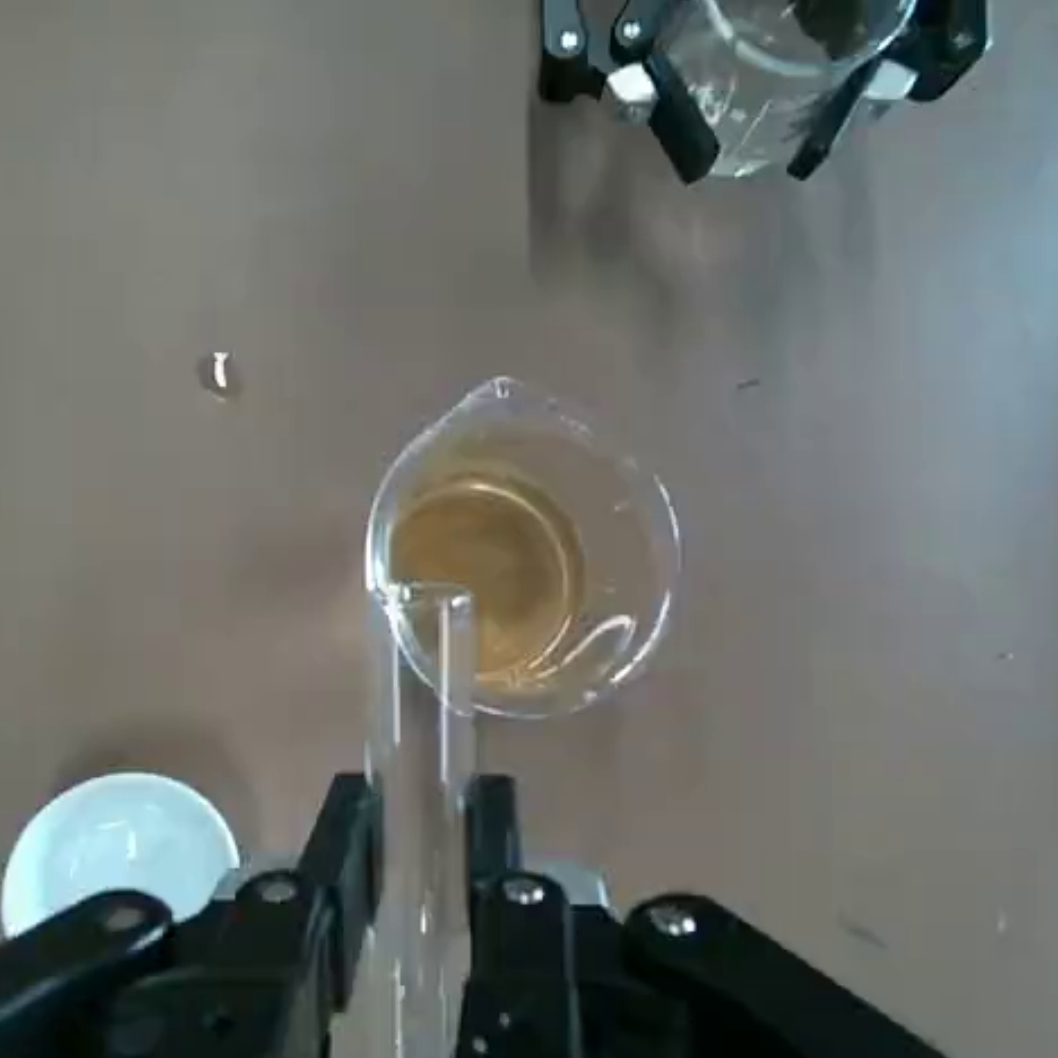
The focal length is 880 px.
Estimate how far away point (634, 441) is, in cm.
32.6
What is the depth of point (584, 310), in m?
0.33
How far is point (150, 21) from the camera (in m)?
0.31
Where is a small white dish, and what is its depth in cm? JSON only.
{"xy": [125, 830], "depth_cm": 26.0}
